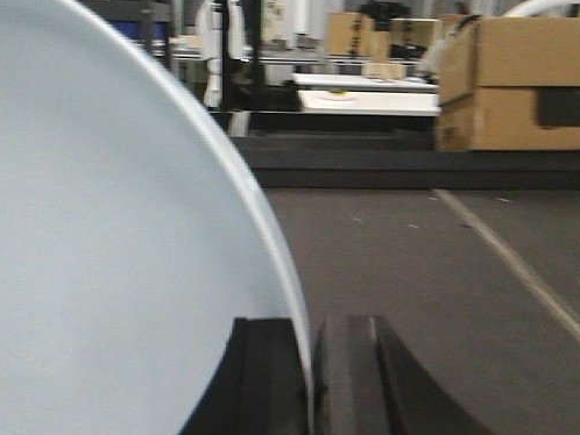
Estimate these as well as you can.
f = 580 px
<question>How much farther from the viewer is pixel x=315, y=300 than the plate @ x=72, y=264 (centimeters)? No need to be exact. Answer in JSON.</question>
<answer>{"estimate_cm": 61}</answer>
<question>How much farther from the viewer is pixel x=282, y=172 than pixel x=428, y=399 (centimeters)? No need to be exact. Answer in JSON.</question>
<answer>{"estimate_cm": 109}</answer>
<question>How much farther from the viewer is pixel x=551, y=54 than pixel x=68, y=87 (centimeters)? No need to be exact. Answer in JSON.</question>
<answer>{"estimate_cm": 96}</answer>
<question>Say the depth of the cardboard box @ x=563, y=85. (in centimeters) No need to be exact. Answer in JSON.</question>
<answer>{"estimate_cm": 112}</answer>
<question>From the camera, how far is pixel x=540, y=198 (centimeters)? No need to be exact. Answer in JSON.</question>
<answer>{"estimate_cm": 116}</answer>
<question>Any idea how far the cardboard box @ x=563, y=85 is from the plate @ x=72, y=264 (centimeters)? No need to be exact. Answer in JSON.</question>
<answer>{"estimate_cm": 116}</answer>
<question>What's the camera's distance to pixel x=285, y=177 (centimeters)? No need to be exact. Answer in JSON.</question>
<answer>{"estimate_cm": 118}</answer>
